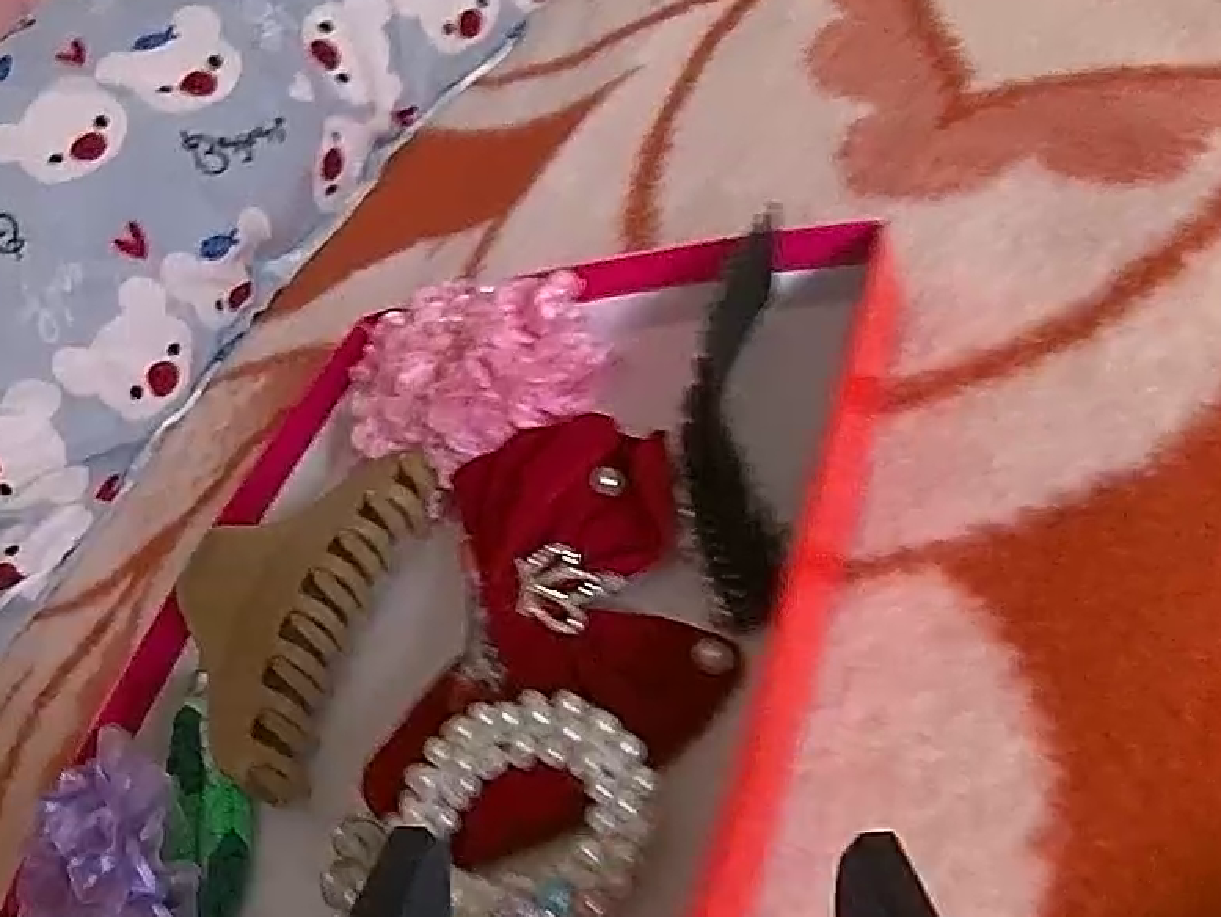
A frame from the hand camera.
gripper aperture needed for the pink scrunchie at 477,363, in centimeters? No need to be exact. 8 cm
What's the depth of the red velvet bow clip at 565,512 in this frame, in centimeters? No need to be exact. 25 cm
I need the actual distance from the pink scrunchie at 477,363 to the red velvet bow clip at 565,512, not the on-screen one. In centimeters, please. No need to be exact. 6 cm
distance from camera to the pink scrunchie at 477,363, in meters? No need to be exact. 0.28 m
